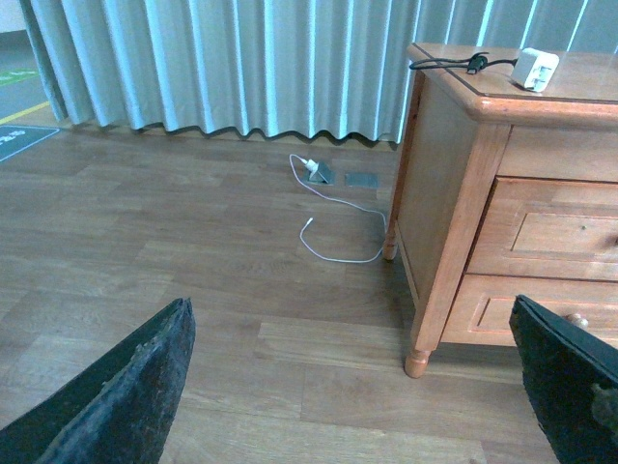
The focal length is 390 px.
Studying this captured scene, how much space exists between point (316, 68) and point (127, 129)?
0.897 meters

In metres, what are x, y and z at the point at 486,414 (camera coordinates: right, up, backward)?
(0.308, -0.307, -0.664)

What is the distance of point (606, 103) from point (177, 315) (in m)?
0.480

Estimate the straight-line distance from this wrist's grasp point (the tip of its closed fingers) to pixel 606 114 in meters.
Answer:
0.433

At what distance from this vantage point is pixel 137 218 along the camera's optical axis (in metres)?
1.142

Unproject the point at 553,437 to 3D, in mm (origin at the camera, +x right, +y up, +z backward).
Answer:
(53, -43, -83)

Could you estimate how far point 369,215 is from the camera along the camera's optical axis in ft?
4.025

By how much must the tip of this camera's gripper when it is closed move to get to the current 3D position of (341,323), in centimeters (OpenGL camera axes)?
(6.0, -16.8, -73.6)

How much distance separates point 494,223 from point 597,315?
25.0cm

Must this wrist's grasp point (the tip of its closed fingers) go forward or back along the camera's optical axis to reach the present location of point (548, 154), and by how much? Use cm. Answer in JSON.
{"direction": "forward", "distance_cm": 31.8}

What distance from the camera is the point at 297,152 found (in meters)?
1.629

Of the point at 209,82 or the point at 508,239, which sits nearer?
the point at 508,239

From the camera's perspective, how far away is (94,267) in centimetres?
96.0

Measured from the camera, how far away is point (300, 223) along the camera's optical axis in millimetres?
1165

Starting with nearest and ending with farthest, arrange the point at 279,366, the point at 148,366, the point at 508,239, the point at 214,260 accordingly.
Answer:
1. the point at 148,366
2. the point at 508,239
3. the point at 279,366
4. the point at 214,260

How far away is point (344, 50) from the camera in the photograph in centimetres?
150.7

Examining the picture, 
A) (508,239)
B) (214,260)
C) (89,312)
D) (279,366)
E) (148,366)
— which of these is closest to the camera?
(148,366)

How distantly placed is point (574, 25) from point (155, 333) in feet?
5.689

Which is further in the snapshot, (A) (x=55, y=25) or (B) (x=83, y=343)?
(A) (x=55, y=25)

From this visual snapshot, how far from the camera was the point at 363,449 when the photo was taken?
0.608m

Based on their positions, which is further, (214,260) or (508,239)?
(214,260)

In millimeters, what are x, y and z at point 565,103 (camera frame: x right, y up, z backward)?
(262, 136, -390)

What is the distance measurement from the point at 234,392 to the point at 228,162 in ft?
3.316

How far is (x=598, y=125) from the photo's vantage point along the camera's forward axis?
1.278 feet

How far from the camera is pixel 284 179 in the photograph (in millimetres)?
1414

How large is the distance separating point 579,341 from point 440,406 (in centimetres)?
68.0

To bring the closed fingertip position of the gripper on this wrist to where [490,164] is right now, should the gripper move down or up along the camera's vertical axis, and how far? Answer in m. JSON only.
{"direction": "up", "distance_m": 0.103}
